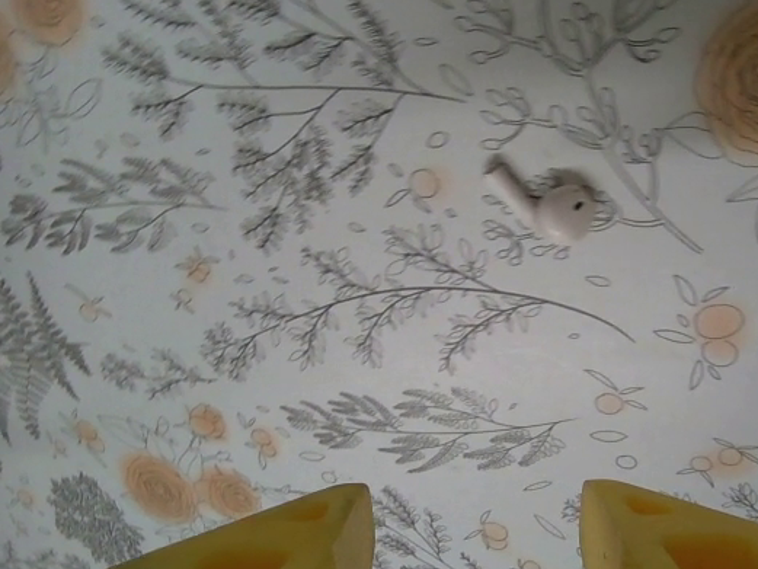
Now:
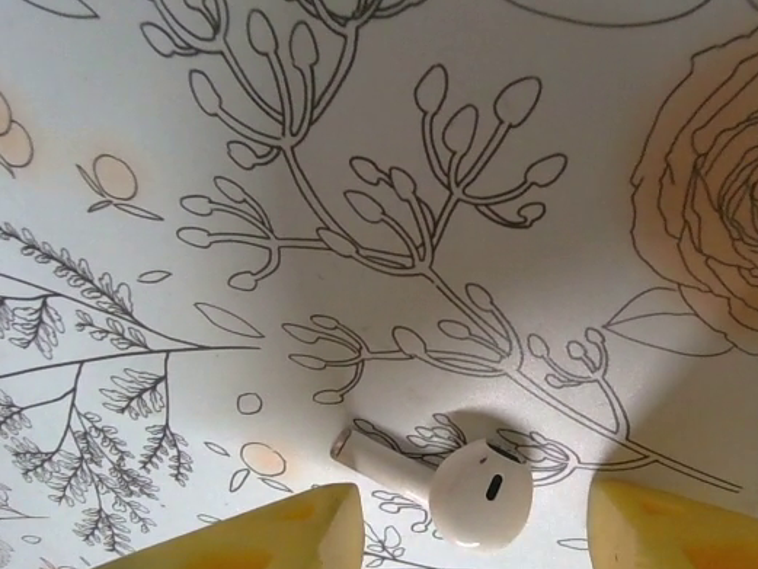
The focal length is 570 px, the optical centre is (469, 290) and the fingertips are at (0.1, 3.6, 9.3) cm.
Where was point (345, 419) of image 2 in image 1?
[494, 162]
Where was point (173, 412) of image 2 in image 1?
[382, 137]
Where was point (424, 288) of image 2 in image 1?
[579, 85]
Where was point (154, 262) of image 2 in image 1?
[431, 33]
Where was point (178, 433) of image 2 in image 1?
[375, 154]
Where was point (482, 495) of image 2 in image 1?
[569, 208]
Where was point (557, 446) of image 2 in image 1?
[612, 203]
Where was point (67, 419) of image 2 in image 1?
[299, 129]
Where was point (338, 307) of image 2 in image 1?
[526, 85]
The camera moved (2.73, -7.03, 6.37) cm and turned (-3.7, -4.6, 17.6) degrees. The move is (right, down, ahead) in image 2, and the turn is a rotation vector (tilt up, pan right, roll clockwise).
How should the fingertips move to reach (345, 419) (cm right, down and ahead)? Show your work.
Match in image 1: (494, 162)
Lens distortion: small
Corrected for the turn = (494, 162) rotated by (3.7, 4.6, -17.6) degrees = (494, 114)
Disparity in y = 114 − 419 = -305 px
Pixels from centre = 114 − 290 = -176 px
Depth = (focal length × move down − pixels from centre × move ahead) ÷ disparity = (570 × (-7.03) − (-176) × 6.37) ÷ (-305) = (-4007.1 − (-1121.12)) ÷ (-305) = -2885.98 ÷ (-305) = 9.5 cm
Right of the camera = (x − centre x) × depth ÷ focal length = (345 − 469) × 9.5 ÷ 570 = -2.1 cm
Down from the camera = (y − centre y) × depth ÷ focal length = (419 − 290) × 9.5 ÷ 570 = 2.1 cm
From the fingertips = (right, down, depth) − fingertips = (-2.1, 2.1, 9.5) − (0.1, 3.6, 9.3) = (-2.2, -1.5, 0.2) cm
Between the fingers? maybe
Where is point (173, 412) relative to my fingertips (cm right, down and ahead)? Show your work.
Match in image 1: (382, 137)
Lens distortion: small
Corrected for the turn = (382, 137) rotated by (3.7, 4.6, -17.6) degrees = (379, 126)
Disparity in y = 126 − 412 = -286 px
Pixels from centre = 126 − 290 = -164 px
Depth = (focal length × move down − pixels from centre × move ahead) ÷ disparity = (570 × (-7.03) − (-164) × 6.37) ÷ (-286) = (-4007.1 − (-1044.68)) ÷ (-286) = -2962.42 ÷ (-286) = 10.4 cm
Right of the camera = (x − centre x) × depth ÷ focal length = (173 − 469) × 10.4 ÷ 570 = -5.4 cm
Down from the camera = (y − centre y) × depth ÷ focal length = (412 − 290) × 10.4 ÷ 570 = 2.2 cm
From the fingertips = (right, down, depth) − fingertips = (-5.4, 2.2, 10.4) − (0.1, 3.6, 9.3) = (-5.5, -1.4, 1.1) cm
Between the fingers? no
